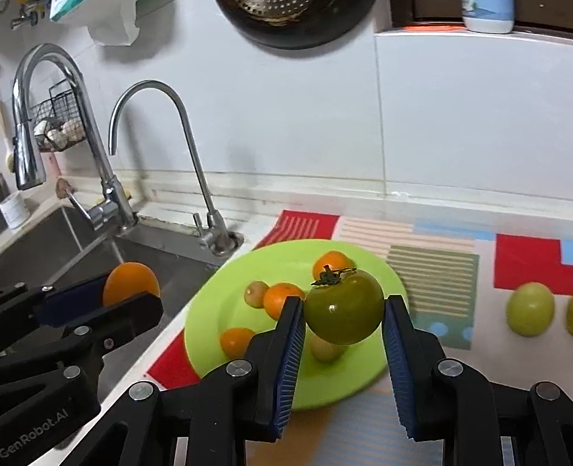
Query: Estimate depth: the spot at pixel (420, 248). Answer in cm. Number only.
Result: 36.6
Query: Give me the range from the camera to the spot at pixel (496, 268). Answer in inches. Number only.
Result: 12.3
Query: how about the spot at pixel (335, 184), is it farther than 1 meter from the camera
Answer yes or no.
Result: No.
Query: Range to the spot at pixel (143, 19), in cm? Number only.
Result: 43.9
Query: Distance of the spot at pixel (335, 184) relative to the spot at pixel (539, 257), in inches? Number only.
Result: 11.1
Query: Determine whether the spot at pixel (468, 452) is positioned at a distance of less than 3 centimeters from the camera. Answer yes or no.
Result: No.
